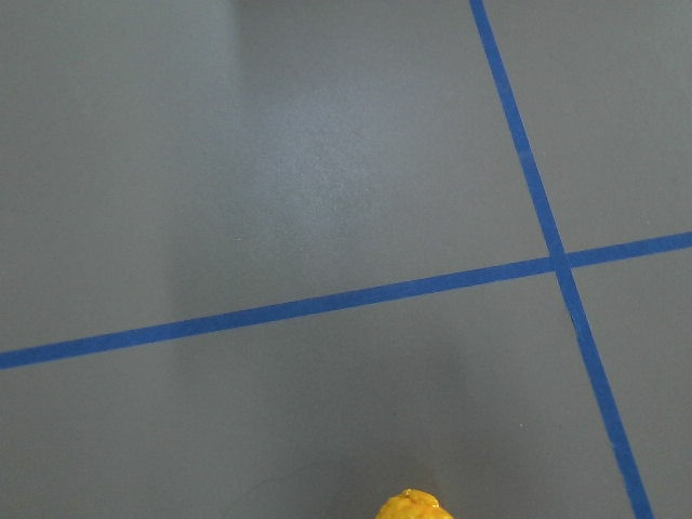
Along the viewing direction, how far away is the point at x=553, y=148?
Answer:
12.9 inches.
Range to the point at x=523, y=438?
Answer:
10.4 inches.
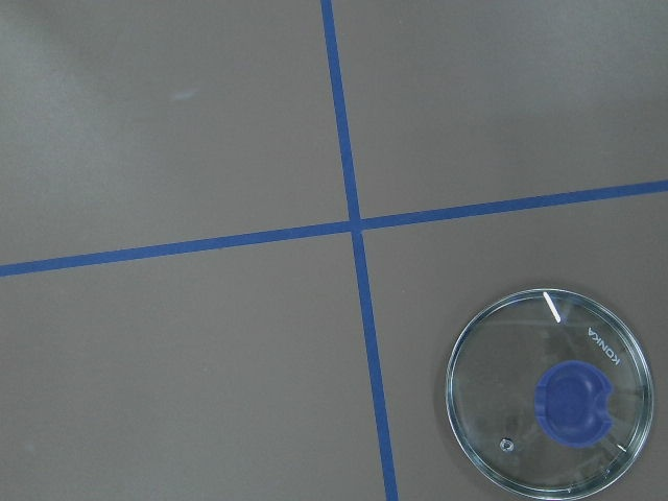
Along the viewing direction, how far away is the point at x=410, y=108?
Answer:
17.8 inches.
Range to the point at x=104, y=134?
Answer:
17.9 inches.
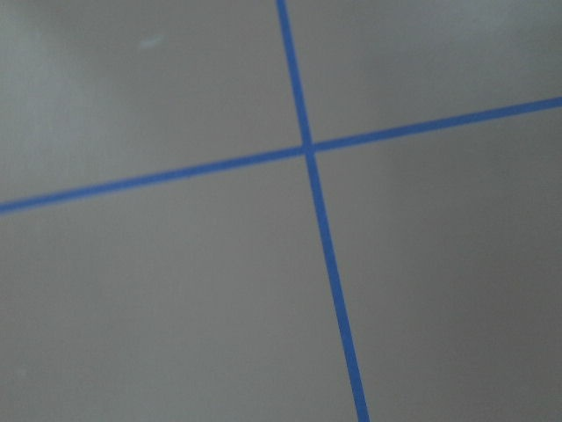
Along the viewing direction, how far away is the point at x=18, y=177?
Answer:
16.8 inches.
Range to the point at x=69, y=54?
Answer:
17.6 inches.
